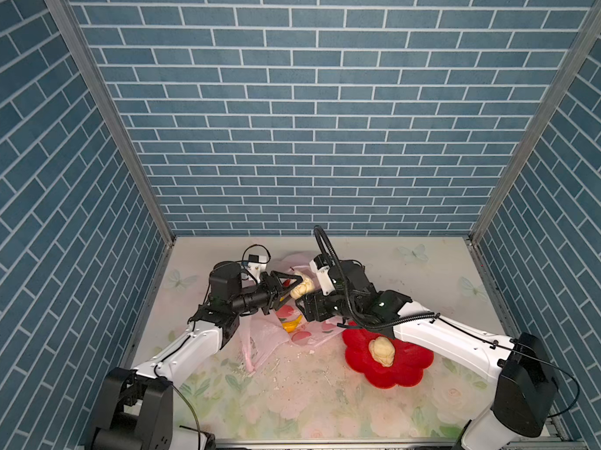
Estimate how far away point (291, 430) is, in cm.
80.4
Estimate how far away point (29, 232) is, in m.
0.66
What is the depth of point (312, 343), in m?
0.90
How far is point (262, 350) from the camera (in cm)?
82.8
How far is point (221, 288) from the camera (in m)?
0.65
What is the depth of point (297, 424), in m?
0.81
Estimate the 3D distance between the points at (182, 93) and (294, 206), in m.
0.48
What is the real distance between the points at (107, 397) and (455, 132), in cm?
105.3
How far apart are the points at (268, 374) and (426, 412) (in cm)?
42.8
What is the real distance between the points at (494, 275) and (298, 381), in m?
0.81
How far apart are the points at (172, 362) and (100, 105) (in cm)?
76.4
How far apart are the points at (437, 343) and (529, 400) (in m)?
0.14
